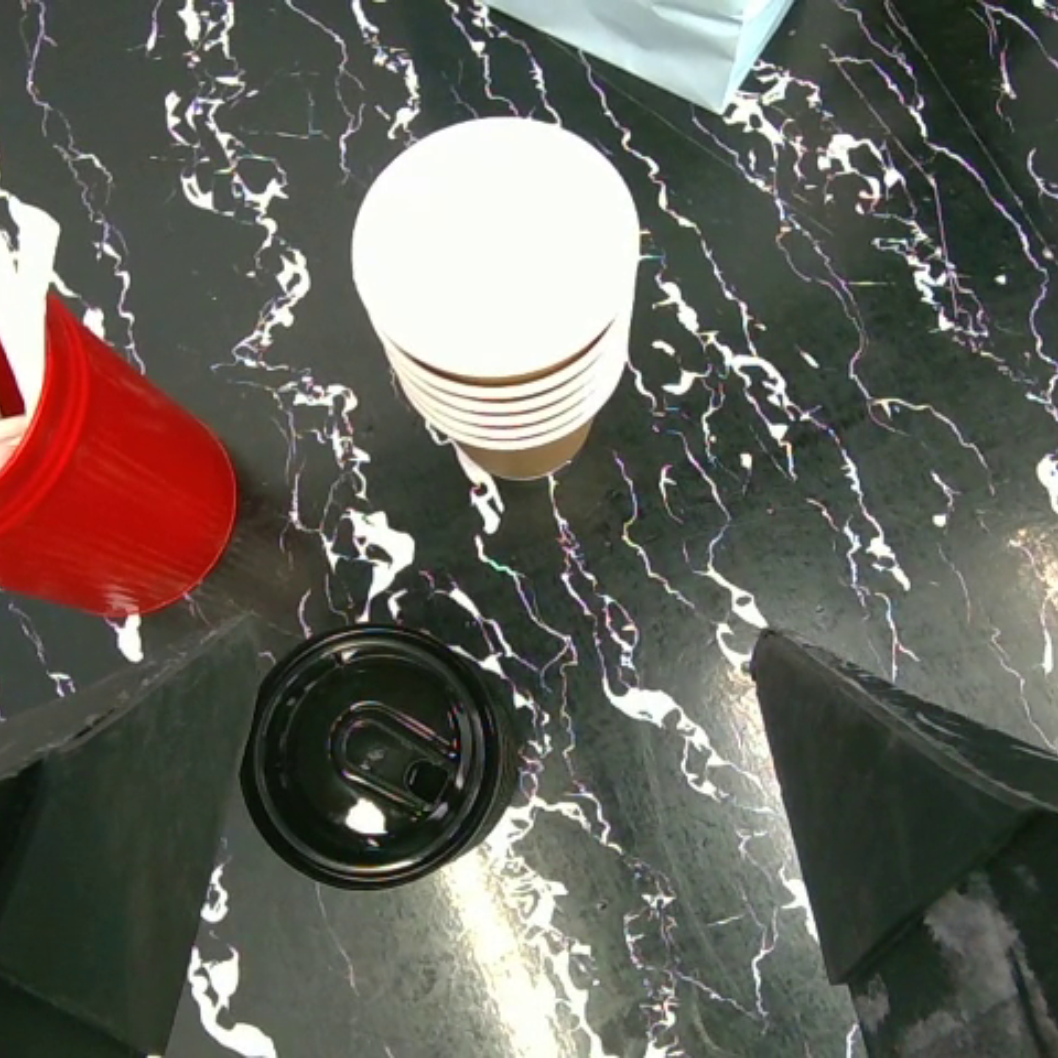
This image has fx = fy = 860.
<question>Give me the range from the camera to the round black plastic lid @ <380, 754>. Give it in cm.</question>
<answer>Approx. 30.8 cm</answer>
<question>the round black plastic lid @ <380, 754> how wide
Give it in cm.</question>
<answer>Approx. 8.9 cm</answer>
